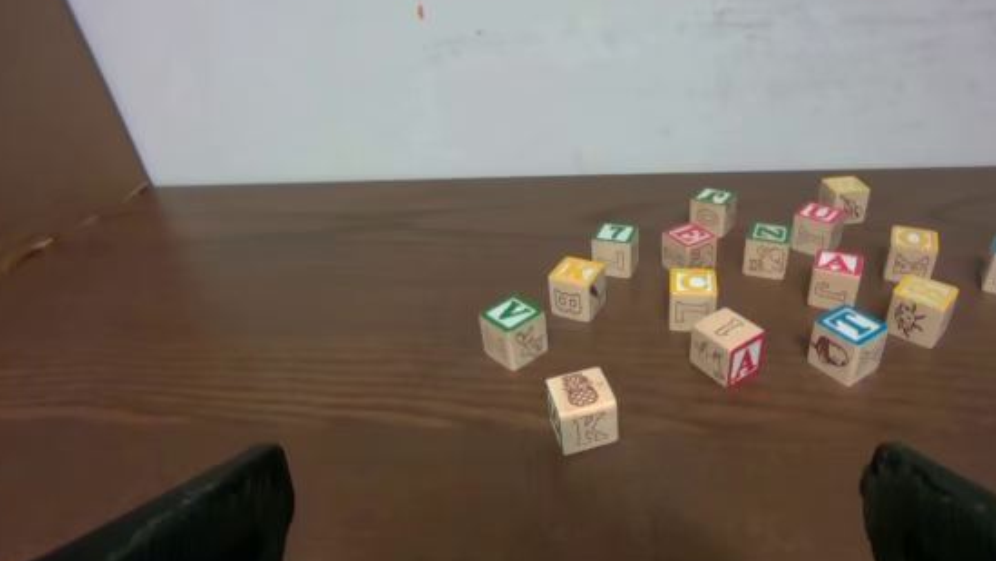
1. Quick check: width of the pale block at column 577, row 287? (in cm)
Maybe 3.9 cm.
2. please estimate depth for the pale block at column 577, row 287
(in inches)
About 15.3 in.
